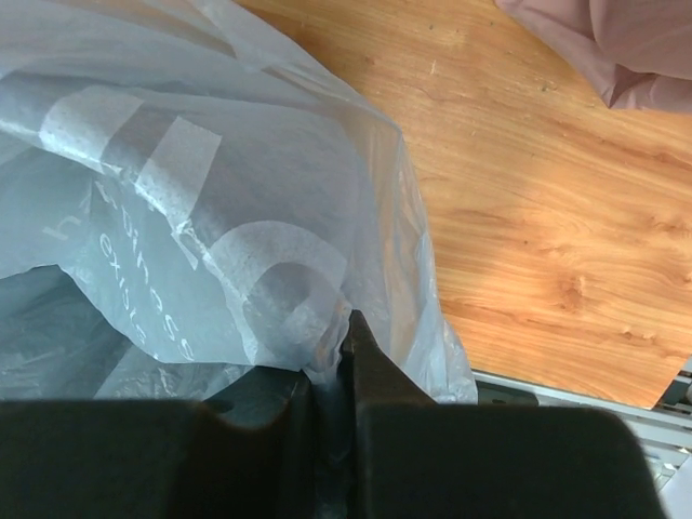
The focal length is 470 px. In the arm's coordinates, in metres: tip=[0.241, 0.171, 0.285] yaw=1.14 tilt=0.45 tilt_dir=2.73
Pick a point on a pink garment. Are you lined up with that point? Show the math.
Pink garment: pixel (691, 56)
Spot straight below the gripper: (351, 152)
Error right in the picture ≈ 0.174 m
Error up in the picture ≈ 0.077 m
Picture right, in the arm's axes = (cos(yaw), sin(yaw)) = (cos(1.14), sin(1.14)) = (0.418, 0.909)
Picture up, in the arm's axes = (-sin(yaw), cos(yaw)) = (-0.909, 0.418)
Move = error right * picture right + error up * picture up = 0.174 * (0.418, 0.909) + 0.077 * (-0.909, 0.418) = (0.003, 0.190) m
Target = tip + move = (0.241, 0.171) + (0.003, 0.190) = (0.244, 0.361) m
Distance to move = sqrt(0.003^2 + 0.190^2) = 0.190 m
Lined up (within 0.02 m)? 0.190 >= 0.02, so no
